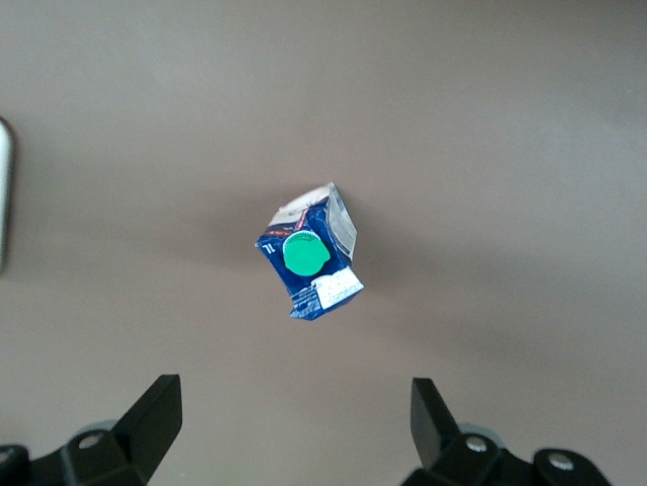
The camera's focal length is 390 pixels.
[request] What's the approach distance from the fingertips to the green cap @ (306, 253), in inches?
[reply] roughly 5.3in
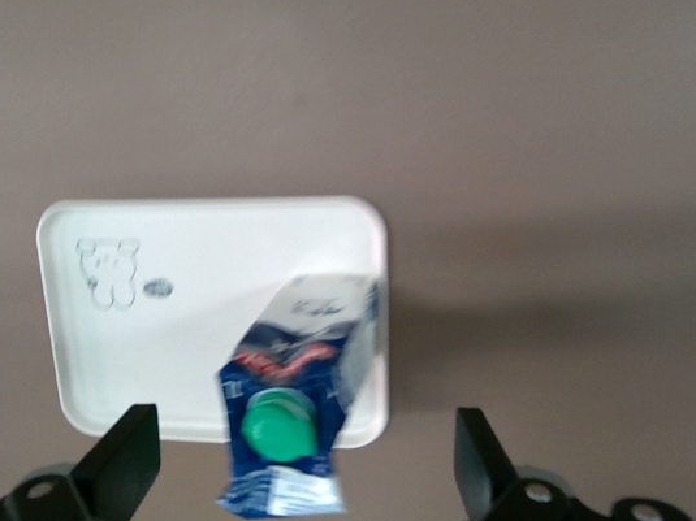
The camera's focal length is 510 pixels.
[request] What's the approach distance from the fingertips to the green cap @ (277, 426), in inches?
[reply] roughly 2.3in
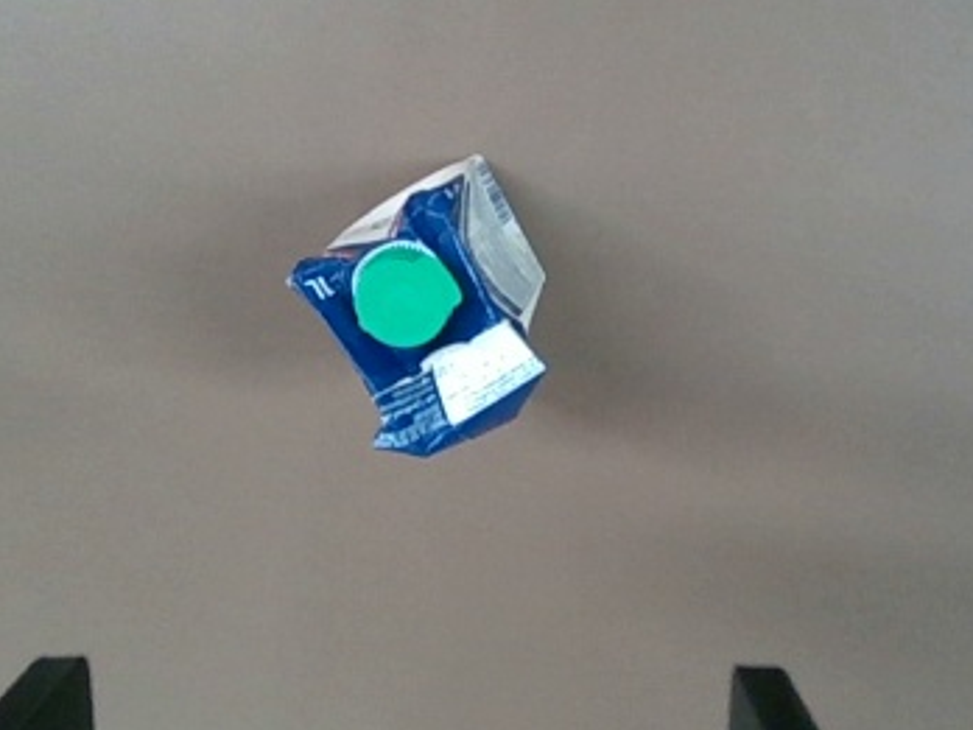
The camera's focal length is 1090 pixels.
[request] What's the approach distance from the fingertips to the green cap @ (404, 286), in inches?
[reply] roughly 7.3in
